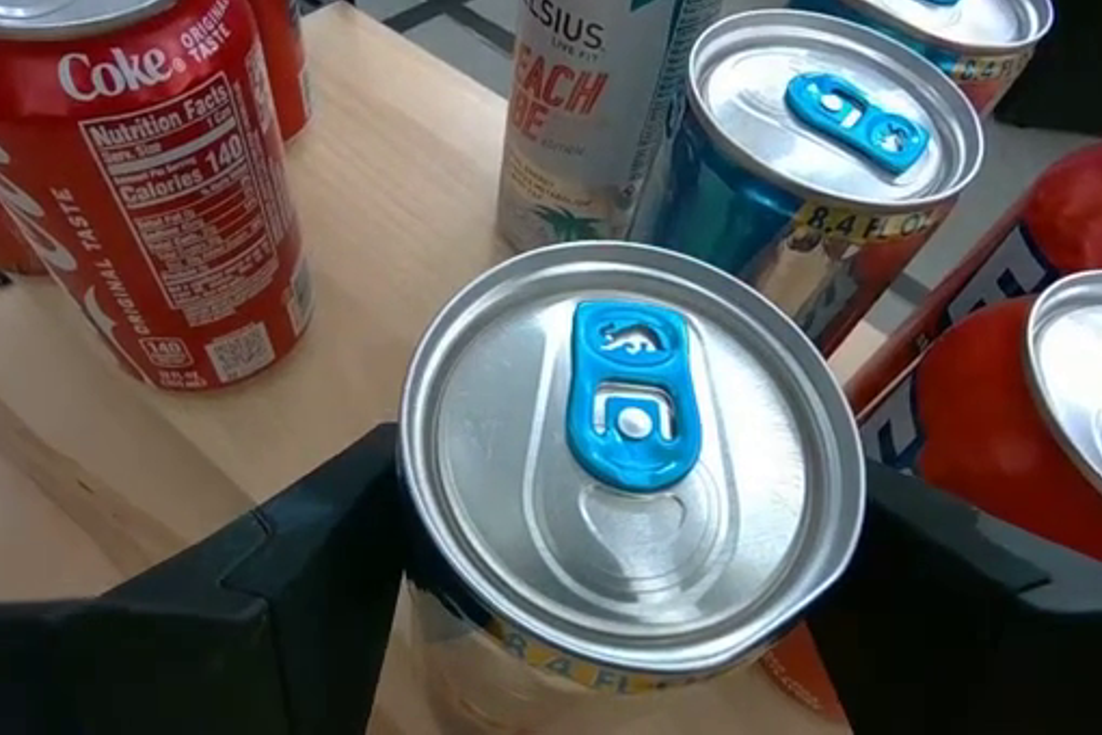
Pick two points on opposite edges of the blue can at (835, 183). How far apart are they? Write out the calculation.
Actual span ≈ 4.5 cm
Edges: (687, 94), (926, 237)
Span in pixels = √((926 − 687)² + (237 − 94)²) = 279 px
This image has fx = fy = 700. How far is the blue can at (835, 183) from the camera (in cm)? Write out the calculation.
Depth = focal length × actual span ÷ span in pixels = 700 × 4.5 ÷ 279 = 11.3 cm
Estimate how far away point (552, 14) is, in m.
0.186
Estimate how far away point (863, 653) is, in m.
0.080
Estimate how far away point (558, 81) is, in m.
0.198
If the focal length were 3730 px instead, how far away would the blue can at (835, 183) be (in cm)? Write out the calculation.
Depth = focal length × actual span ÷ span in pixels = 3730 × 4.5 ÷ 279 = 60.2 cm
